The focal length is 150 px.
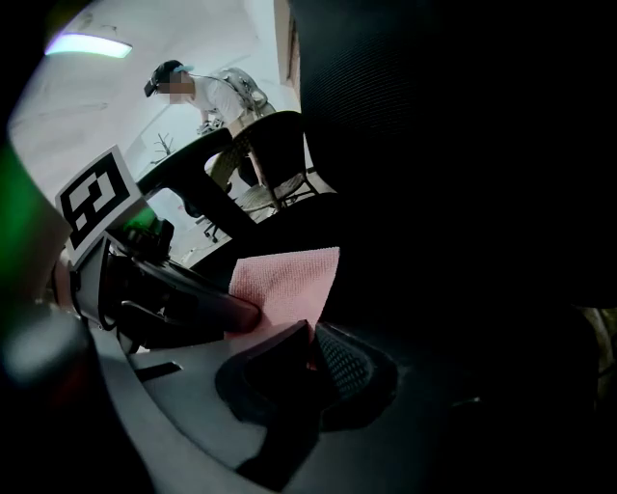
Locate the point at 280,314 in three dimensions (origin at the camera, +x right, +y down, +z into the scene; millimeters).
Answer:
(-29, 63, 129)

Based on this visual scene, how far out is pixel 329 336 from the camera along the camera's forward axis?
0.291 feet

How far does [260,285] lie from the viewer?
0.132 meters

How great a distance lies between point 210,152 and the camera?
18.4 cm

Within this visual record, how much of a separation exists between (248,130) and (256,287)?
0.519m

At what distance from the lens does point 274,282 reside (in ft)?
0.442

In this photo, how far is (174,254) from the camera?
1889 mm

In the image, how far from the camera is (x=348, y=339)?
0.075 metres

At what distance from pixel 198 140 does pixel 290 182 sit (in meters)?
0.583

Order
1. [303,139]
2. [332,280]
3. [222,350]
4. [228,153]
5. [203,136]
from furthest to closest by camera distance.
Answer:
1. [303,139]
2. [228,153]
3. [203,136]
4. [332,280]
5. [222,350]

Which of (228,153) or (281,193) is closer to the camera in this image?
(228,153)

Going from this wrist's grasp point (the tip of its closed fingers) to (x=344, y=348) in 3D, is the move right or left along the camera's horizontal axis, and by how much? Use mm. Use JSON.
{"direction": "right", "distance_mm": 26}

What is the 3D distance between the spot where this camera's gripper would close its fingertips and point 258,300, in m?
0.047

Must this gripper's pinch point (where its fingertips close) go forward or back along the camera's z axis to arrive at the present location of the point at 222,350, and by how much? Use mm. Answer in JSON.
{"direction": "back", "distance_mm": 54}

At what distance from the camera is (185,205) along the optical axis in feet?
4.215

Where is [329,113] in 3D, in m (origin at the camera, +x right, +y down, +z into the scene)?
(0.026, -0.191, 0.162)

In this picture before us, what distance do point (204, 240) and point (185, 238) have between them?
1000mm

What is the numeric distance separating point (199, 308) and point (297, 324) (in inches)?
2.88

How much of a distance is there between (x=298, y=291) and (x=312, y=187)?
29.54 inches

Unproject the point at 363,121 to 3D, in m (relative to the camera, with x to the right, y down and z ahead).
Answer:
(0.064, -0.153, 0.137)

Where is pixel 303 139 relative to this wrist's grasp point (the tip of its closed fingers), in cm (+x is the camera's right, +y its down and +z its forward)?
(-2.9, -55.4, 47.4)

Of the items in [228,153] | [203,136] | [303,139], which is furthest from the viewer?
[303,139]

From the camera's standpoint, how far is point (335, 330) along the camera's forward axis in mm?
92

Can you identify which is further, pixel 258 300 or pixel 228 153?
pixel 228 153

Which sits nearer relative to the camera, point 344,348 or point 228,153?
point 344,348

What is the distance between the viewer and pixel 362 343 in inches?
2.59
